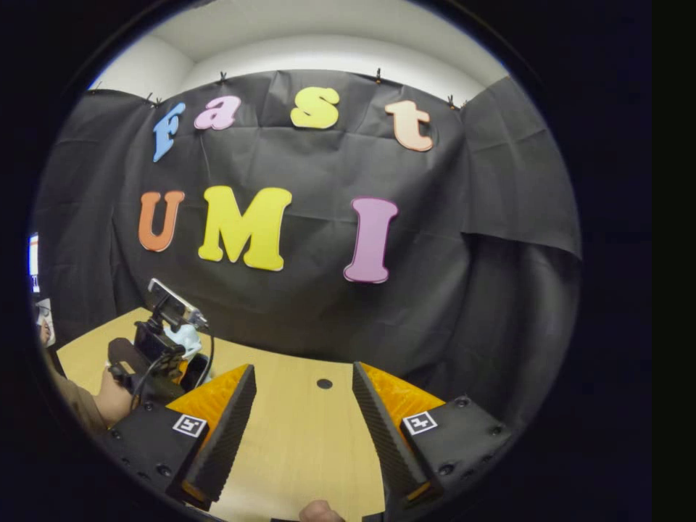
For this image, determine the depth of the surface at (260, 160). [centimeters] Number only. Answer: 74.4
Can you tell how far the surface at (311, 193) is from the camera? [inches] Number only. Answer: 29.8
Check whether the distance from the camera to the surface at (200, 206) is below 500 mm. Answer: No.
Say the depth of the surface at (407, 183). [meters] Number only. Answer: 0.781
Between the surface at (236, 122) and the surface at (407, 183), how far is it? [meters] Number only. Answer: 0.774
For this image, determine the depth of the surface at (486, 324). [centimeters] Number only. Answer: 74.2
